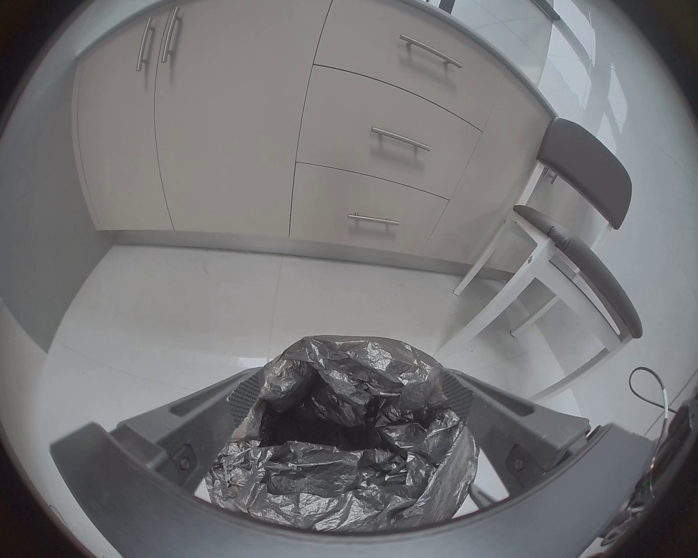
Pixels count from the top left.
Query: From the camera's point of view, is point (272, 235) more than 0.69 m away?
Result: Nope
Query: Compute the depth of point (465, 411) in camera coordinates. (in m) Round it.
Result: ~0.06 m
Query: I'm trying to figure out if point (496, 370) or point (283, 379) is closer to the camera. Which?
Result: Point (283, 379)
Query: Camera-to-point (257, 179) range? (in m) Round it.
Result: ~0.40 m
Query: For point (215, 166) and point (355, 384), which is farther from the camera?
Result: Point (215, 166)
